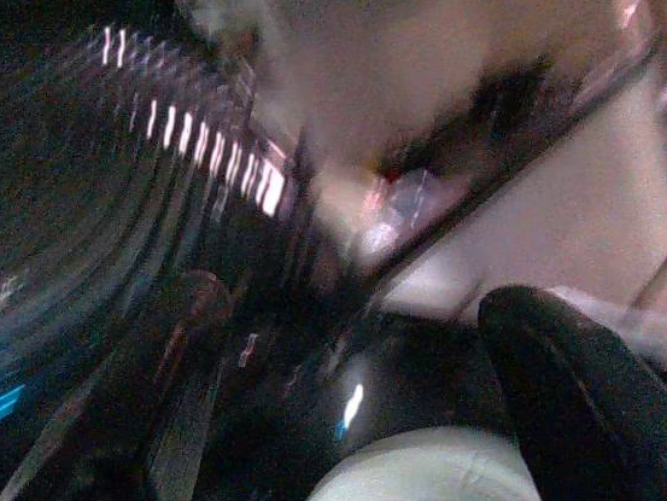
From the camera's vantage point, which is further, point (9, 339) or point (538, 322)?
point (9, 339)

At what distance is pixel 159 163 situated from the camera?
1.537ft

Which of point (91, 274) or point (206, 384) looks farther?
point (91, 274)

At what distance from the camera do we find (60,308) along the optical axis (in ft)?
1.351

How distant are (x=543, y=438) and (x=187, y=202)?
16.74 inches

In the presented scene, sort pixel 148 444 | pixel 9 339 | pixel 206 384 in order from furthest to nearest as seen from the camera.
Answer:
pixel 9 339
pixel 206 384
pixel 148 444

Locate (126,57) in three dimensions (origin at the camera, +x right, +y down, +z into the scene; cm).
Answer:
(-20.1, -18.7, 46.8)

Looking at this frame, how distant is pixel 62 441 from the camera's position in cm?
6.0

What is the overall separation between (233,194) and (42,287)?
0.607ft

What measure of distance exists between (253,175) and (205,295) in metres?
0.402

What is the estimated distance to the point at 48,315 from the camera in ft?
1.334

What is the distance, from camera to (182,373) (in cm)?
7.0

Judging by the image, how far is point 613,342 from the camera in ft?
0.232

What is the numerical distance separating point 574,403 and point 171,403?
0.058 m

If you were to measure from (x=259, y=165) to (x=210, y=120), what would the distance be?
0.068 meters

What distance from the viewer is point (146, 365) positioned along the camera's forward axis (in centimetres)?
6.8

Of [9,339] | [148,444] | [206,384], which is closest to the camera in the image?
[148,444]

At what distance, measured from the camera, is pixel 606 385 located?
0.225ft

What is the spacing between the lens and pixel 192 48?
19.24 inches

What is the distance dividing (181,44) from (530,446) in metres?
0.503

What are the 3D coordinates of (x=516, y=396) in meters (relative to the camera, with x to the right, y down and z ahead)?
(0.034, 0.027, 0.093)

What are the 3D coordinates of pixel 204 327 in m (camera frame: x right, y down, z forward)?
(-0.021, 0.013, 0.081)

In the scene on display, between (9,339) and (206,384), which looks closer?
(206,384)
